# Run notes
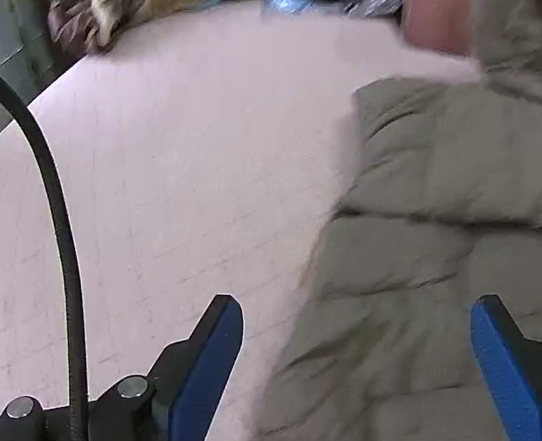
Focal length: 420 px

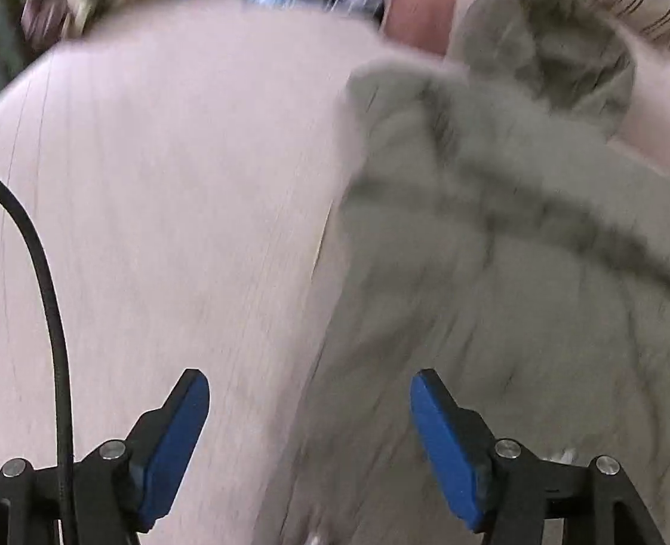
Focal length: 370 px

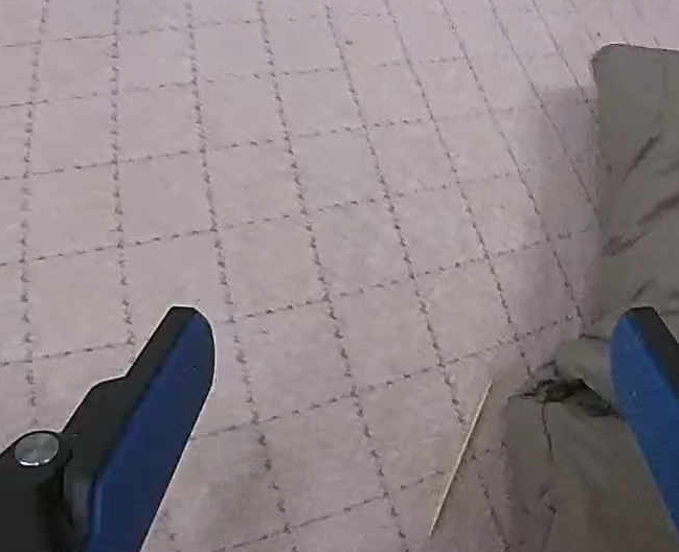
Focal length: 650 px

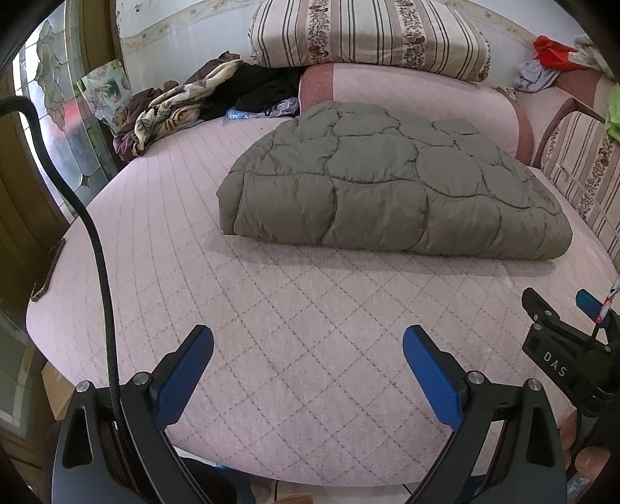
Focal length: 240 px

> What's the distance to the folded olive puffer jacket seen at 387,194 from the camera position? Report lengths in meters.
The depth is 0.211 m.
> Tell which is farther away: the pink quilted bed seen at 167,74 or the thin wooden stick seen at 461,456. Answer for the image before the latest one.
I'd go with the pink quilted bed.
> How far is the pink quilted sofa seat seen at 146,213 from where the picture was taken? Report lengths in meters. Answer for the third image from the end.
Maybe 0.241 m.
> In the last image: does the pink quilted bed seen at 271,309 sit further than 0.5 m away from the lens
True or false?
False
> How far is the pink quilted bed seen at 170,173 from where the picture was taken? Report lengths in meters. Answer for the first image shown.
Looks like 0.412 m.
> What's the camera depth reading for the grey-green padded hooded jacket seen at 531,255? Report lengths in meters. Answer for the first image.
It's 0.256 m away.
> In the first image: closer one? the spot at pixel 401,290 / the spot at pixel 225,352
the spot at pixel 225,352
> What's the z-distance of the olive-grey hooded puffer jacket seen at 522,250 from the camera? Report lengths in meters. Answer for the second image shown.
Somewhere near 0.234 m.
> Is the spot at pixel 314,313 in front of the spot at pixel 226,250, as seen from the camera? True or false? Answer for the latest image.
True
